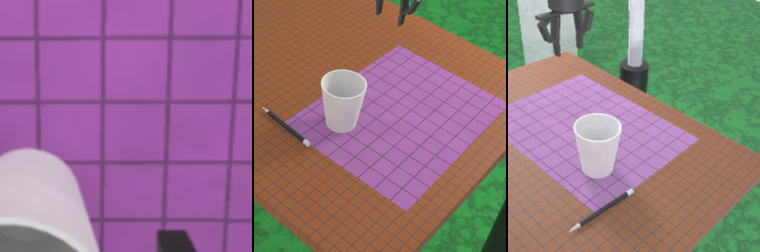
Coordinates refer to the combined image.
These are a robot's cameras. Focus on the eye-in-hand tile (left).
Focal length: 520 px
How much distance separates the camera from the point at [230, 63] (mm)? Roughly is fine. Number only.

318

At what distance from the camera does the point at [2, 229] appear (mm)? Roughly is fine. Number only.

337

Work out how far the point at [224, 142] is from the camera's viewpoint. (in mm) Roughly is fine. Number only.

335

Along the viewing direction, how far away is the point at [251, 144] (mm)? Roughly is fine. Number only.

337

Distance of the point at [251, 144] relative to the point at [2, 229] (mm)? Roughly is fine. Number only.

164

